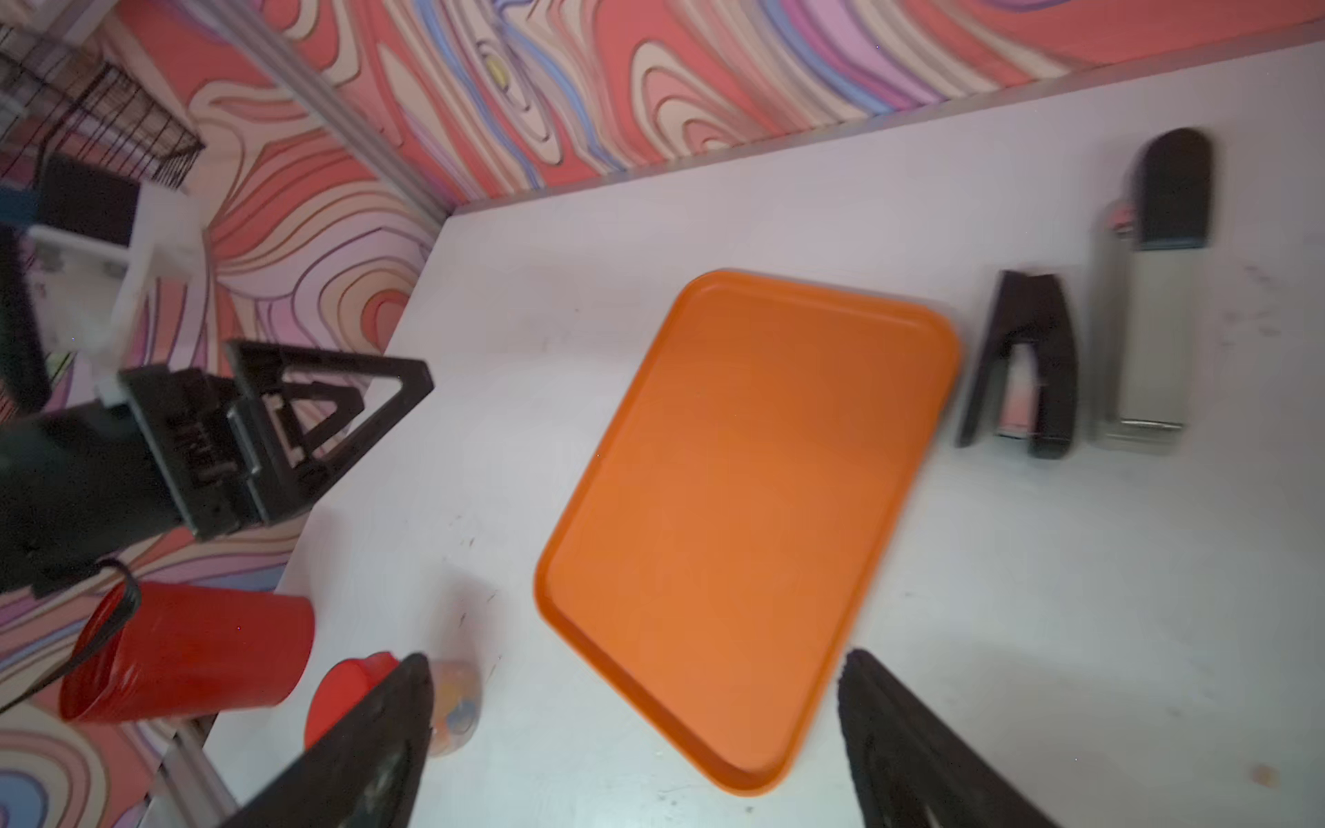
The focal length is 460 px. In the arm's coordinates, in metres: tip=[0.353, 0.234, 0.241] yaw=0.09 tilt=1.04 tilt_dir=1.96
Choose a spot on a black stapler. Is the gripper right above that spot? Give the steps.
Black stapler: at (1026, 367)
Going straight down, the gripper lands at: (815, 688)
Gap right in the image ≈ 0.146 m
Gap up in the image ≈ 0.150 m
Image right, in the arm's axes = (cos(yaw), sin(yaw)) = (cos(0.09), sin(0.09)) = (0.996, 0.090)
Image up, in the arm's axes = (-sin(yaw), cos(yaw)) = (-0.090, 0.996)
Move = gap right × image right + gap up × image up = 0.146 × (0.996, 0.090) + 0.150 × (-0.090, 0.996) = (0.132, 0.163) m
Target = tip + move = (0.353, 0.234) + (0.132, 0.163) = (0.485, 0.397) m
Distance to move = √(0.132² + 0.163²) = 0.210 m
Lined up (within 0.02 m)? 0.210 ≥ 0.02, so no
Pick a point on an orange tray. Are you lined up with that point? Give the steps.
Orange tray: at (740, 515)
Going straight down, the gripper lands at: (815, 688)
Gap right in the image ≈ -0.034 m
Gap up in the image ≈ 0.101 m
Image right, in the arm's axes = (cos(yaw), sin(yaw)) = (cos(0.09), sin(0.09)) = (0.996, 0.090)
Image up, in the arm's axes = (-sin(yaw), cos(yaw)) = (-0.090, 0.996)
Move = gap right × image right + gap up × image up = -0.034 × (0.996, 0.090) + 0.101 × (-0.090, 0.996) = (-0.043, 0.098) m
Target = tip + move = (0.353, 0.234) + (-0.043, 0.098) = (0.310, 0.332) m
Distance to move = √((-0.043)² + 0.098²) = 0.107 m
Lined up (within 0.02 m)? 0.107 ≥ 0.02, so no
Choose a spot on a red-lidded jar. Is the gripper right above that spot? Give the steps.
Red-lidded jar: at (460, 705)
Going straight down, the gripper lands at: (815, 688)
Gap right in the image ≈ -0.270 m
Gap up in the image ≈ -0.013 m
Image right, in the arm's axes = (cos(yaw), sin(yaw)) = (cos(0.09), sin(0.09)) = (0.996, 0.090)
Image up, in the arm's axes = (-sin(yaw), cos(yaw)) = (-0.090, 0.996)
Move = gap right × image right + gap up × image up = -0.270 × (0.996, 0.090) + (-0.013) × (-0.090, 0.996) = (-0.268, -0.037) m
Target = tip + move = (0.353, 0.234) + (-0.268, -0.037) = (0.085, 0.197) m
Distance to move = √((-0.268)² + (-0.037)²) = 0.271 m
Lined up (within 0.02 m)? 0.271 ≥ 0.02, so no
